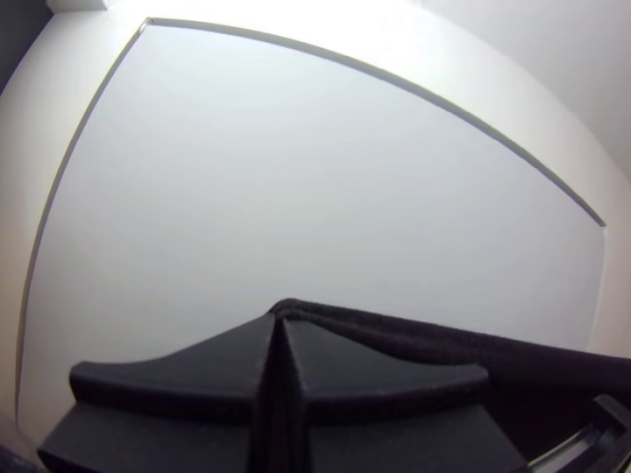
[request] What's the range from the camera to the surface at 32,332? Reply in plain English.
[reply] The estimated depth of the surface at 32,332 from the camera is 52.5 cm.
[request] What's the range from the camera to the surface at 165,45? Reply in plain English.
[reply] The estimated depth of the surface at 165,45 from the camera is 66.3 cm.
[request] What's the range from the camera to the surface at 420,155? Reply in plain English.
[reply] The estimated depth of the surface at 420,155 from the camera is 69.8 cm.
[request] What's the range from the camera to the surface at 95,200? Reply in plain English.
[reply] The estimated depth of the surface at 95,200 from the camera is 59.4 cm.
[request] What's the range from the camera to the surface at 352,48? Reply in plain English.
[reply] The estimated depth of the surface at 352,48 from the camera is 69.7 cm.
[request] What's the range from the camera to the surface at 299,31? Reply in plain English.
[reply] The estimated depth of the surface at 299,31 from the camera is 68.7 cm.
